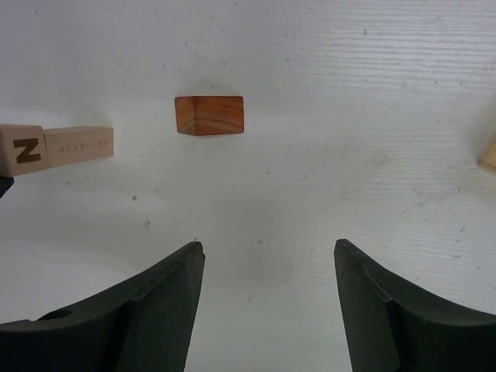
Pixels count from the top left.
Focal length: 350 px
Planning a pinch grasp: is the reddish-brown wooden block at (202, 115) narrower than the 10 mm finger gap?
no
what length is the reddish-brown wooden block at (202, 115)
~56 mm
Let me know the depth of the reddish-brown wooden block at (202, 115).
~261 mm
